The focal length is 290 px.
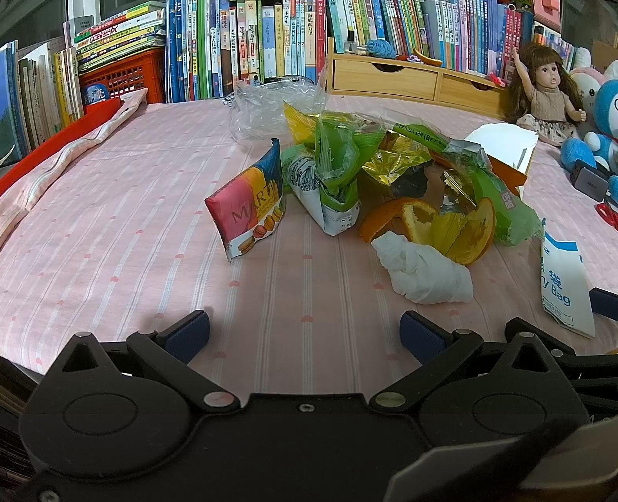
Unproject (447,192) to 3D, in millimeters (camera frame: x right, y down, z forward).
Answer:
(113, -47, 217)

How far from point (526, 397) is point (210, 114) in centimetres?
51.6

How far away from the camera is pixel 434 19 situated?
1.500ft

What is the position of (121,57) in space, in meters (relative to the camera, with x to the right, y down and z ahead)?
(-0.410, -0.421, 0.435)

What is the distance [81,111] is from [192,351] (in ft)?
2.263

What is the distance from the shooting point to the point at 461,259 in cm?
17.6

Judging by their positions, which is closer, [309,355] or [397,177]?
[309,355]

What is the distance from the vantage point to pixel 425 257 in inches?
6.21

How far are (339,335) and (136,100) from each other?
1.978 ft

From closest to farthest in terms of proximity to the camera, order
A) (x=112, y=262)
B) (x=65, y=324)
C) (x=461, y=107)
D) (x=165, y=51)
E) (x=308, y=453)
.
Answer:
(x=308, y=453) → (x=65, y=324) → (x=112, y=262) → (x=165, y=51) → (x=461, y=107)

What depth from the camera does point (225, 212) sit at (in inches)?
6.44

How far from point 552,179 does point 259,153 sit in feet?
1.380

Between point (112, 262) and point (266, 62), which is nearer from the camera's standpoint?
point (112, 262)

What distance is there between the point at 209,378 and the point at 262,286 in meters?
0.064

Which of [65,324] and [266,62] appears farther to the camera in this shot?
[266,62]

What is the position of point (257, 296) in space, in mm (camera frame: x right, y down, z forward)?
(-30, 26, 168)

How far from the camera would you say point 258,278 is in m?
0.177

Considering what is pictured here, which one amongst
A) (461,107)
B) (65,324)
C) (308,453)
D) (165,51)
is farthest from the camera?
(461,107)

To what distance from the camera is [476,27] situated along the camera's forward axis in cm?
45.6

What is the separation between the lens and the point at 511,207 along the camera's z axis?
189 millimetres

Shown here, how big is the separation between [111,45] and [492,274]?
30.80 inches

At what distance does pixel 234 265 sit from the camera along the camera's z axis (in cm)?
18.5

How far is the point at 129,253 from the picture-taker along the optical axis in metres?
0.190
